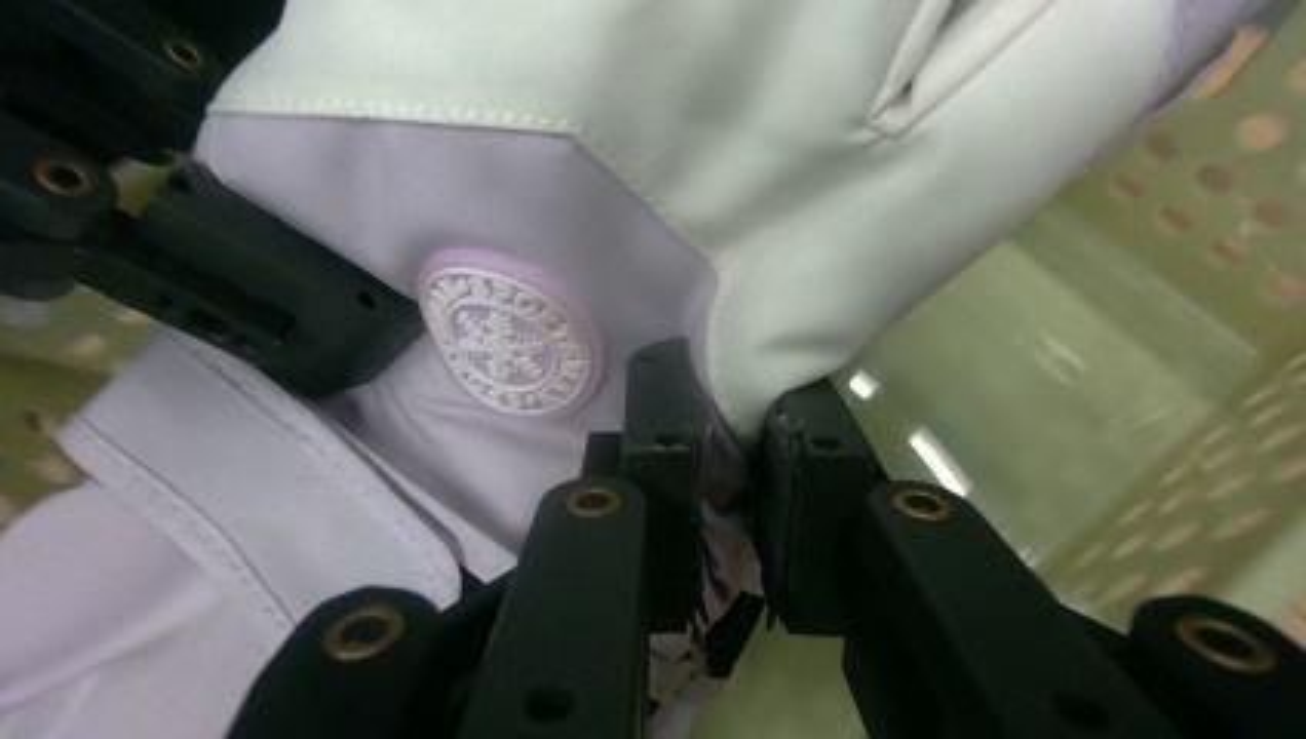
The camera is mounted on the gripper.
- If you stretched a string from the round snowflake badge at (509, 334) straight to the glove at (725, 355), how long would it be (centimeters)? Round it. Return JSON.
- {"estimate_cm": 3}
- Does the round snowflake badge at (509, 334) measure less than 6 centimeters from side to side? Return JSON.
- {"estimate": true}
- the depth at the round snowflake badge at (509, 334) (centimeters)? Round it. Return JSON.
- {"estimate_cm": 9}
